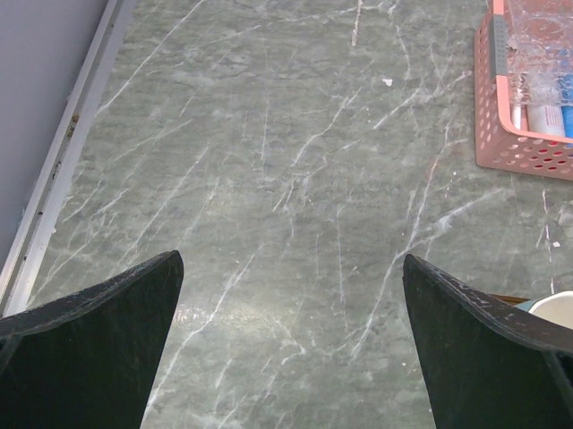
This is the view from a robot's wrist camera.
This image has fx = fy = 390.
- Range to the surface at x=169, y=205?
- It's about 15.8 inches away.
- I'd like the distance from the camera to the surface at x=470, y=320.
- It's roughly 3.4 inches from the lens.
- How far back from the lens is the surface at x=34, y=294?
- The surface at x=34, y=294 sits about 14.6 inches away.
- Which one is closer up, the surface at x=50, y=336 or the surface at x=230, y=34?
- Pretty sure it's the surface at x=50, y=336.
